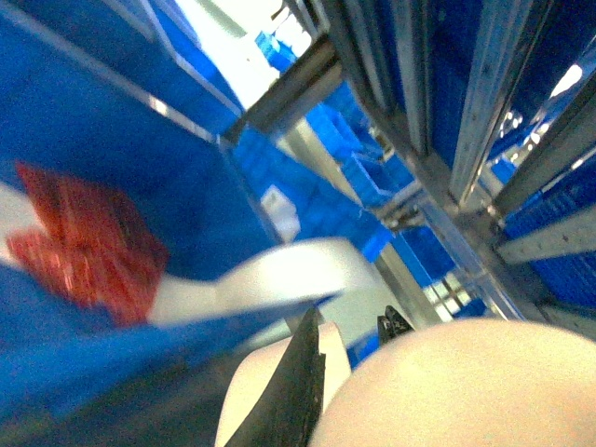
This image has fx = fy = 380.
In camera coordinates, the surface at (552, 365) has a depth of 2.8 inches.
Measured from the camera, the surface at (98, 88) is 16.9 inches away.
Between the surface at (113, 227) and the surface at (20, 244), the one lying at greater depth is the surface at (113, 227).
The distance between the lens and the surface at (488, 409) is 2.5 inches.
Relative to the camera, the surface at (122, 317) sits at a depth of 16.5 inches.
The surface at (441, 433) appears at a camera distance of 2.5 inches.
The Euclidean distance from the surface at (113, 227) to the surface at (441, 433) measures 19.6 inches.
